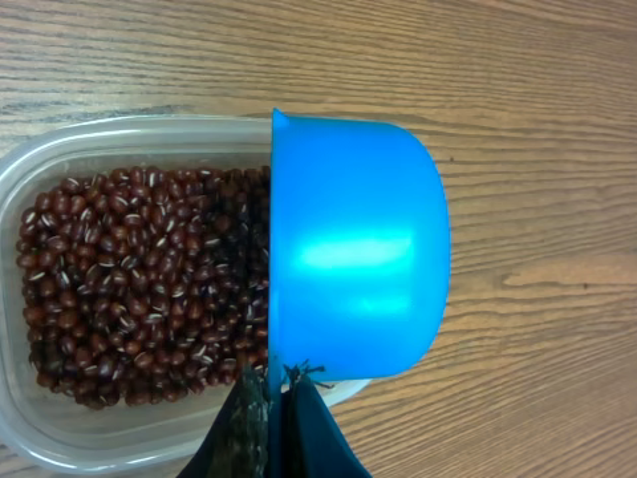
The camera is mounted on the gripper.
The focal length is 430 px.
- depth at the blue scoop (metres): 0.10
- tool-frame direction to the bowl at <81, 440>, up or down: down
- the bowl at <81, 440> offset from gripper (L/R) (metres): left 0.07
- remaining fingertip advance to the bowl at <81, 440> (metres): 0.03
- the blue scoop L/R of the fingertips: right
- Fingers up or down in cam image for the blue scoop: up
